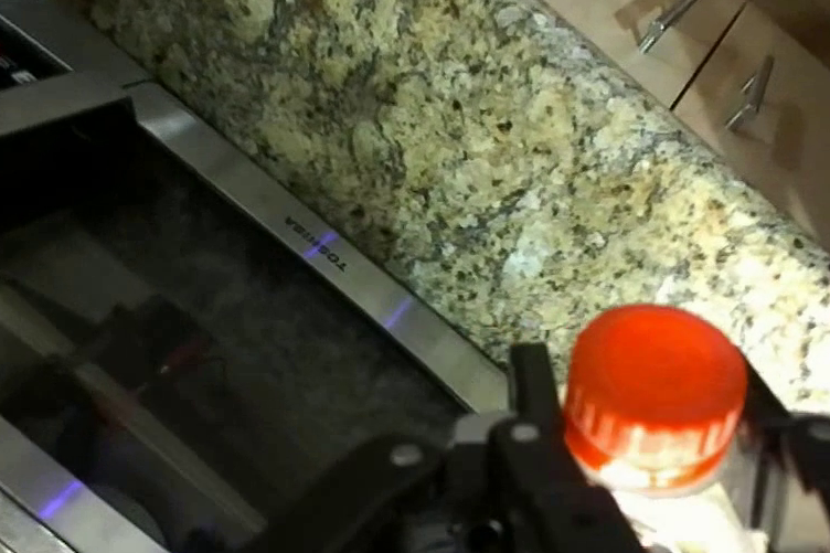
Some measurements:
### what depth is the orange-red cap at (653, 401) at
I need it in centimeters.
13.9 cm

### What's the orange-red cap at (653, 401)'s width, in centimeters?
3.0 cm

